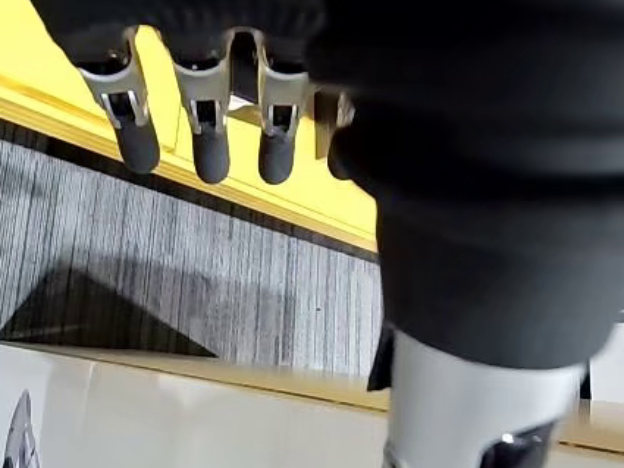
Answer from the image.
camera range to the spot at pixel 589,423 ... 14 centimetres.
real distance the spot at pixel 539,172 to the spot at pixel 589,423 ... 13 centimetres.
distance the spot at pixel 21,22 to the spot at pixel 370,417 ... 44 centimetres.
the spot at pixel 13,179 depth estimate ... 55 centimetres.
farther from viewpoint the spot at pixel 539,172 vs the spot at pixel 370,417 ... The spot at pixel 370,417.
